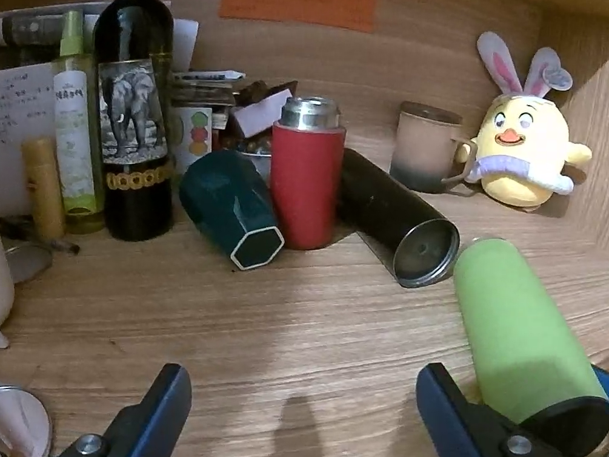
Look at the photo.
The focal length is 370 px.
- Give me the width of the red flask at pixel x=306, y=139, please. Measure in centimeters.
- About 6 cm.
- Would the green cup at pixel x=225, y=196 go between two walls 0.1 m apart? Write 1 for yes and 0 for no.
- 1
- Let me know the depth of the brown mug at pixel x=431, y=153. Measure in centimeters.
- About 45 cm.
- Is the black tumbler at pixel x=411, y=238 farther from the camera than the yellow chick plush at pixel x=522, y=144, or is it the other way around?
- The yellow chick plush.
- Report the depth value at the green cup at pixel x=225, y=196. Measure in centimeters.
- About 28 cm.
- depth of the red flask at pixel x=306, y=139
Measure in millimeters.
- About 270 mm.
